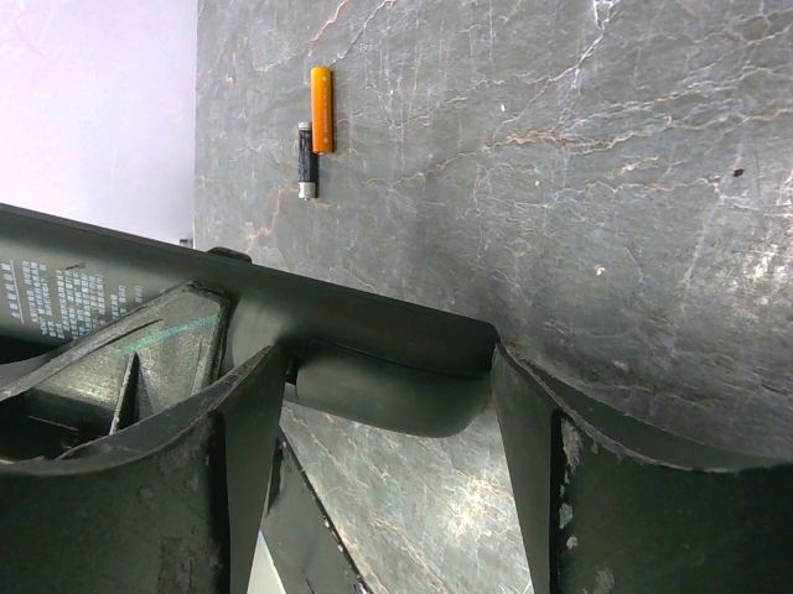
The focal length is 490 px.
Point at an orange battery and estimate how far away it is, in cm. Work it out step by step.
Location: (320, 74)
Edges: (322, 67), (322, 152)
Span in pixels = 152 − 67 = 85 px
True span ≈ 4.3 cm
Depth = focal length × true span / span in pixels = 490 × 4.3 / 85 = 24.8 cm
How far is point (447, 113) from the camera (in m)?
0.178
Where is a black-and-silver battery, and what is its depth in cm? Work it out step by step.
Location: (306, 160)
Edges: (308, 123), (308, 199)
Span in pixels = 199 − 123 = 76 px
True span ≈ 4.2 cm
Depth = focal length × true span / span in pixels = 490 × 4.2 / 76 = 27.1 cm
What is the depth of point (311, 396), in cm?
15.4
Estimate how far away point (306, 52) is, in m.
0.276
